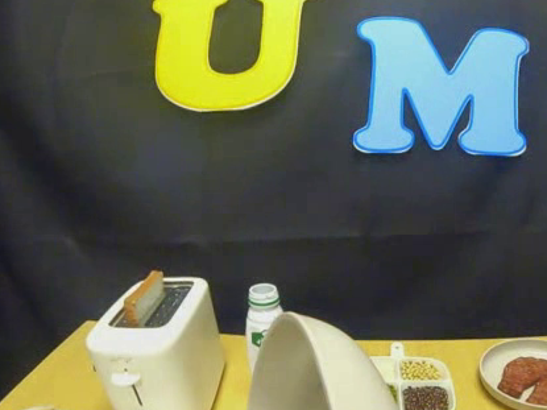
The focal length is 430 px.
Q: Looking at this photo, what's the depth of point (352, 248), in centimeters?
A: Approx. 81 cm.
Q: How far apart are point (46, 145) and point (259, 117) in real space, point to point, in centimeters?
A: Approx. 49 cm.
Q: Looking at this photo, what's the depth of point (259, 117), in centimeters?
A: Approx. 80 cm.
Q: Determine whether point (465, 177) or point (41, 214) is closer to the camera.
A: Point (465, 177).
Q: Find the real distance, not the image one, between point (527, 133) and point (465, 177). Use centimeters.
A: Approx. 17 cm.
